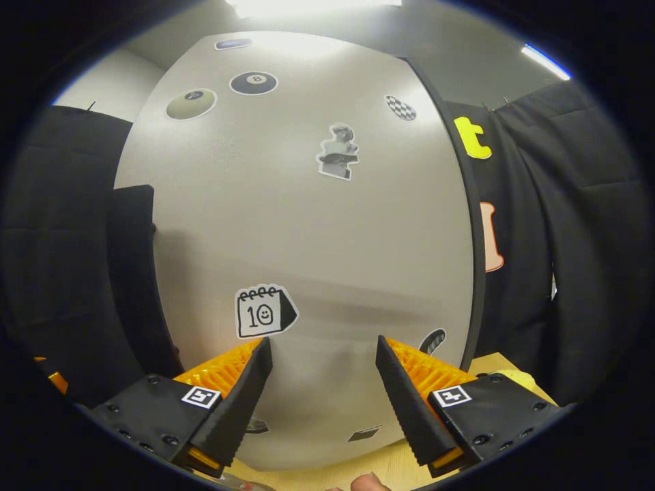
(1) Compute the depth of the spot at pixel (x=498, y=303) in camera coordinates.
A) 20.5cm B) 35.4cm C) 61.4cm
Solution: C)
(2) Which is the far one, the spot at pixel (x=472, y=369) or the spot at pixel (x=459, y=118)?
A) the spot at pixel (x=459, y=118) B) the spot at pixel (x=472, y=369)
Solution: A)
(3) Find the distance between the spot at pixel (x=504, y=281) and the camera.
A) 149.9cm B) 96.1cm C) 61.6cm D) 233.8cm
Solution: C)
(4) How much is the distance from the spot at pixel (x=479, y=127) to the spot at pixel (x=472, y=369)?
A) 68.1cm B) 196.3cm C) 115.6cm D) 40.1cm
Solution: C)
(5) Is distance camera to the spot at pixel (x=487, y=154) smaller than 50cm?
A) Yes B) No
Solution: B)
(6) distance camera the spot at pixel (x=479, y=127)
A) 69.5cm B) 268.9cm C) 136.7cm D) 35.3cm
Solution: A)
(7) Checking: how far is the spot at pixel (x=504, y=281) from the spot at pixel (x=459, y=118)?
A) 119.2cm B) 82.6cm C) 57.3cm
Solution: B)
